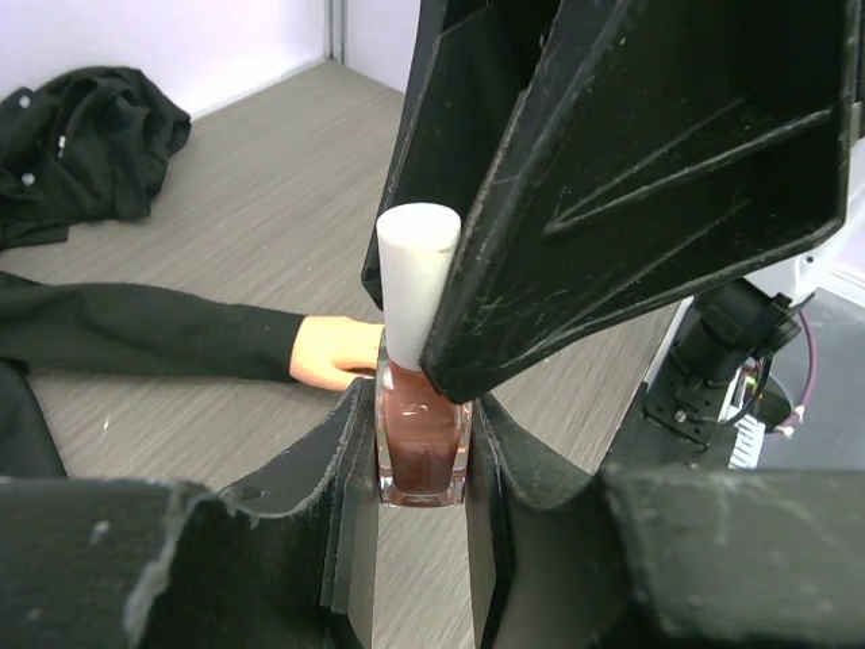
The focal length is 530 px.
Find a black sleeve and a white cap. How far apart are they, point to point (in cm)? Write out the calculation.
Black sleeve: at (83, 327), depth ~ 46.2 cm
White cap: at (419, 233), depth ~ 9.2 cm
Difference across the image ~ 30.6 cm
Depth difference = 46.2 - 9.2 = 37.0 cm
Straight-line distance = sqrt(difference across the image**2 + depth difference**2) = sqrt(30.6**2 + 37.0**2) = 48.0 cm
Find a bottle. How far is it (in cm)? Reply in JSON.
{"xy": [422, 429], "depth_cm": 10.7}
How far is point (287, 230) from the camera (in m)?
0.634
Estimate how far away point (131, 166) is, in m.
0.580
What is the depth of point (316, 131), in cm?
77.9
